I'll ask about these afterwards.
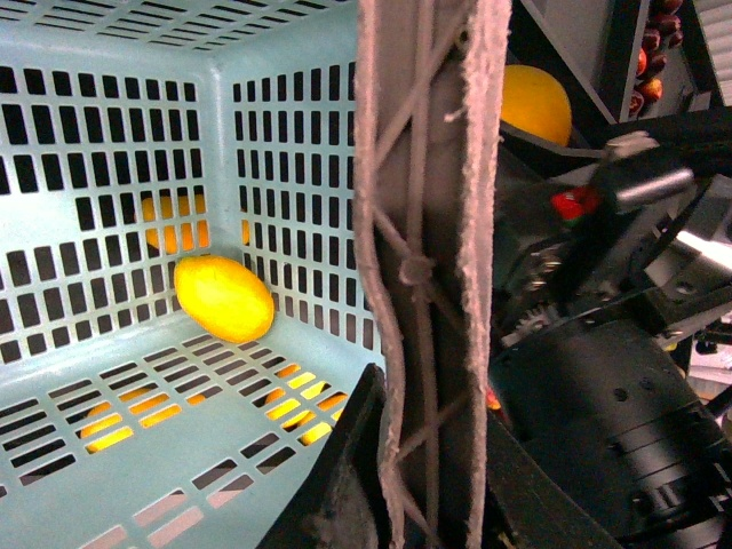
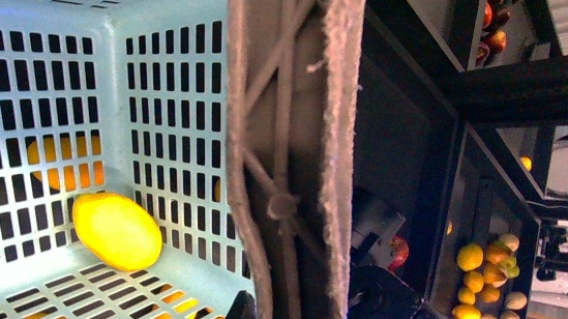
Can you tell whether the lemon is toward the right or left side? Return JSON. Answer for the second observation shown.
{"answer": "left"}
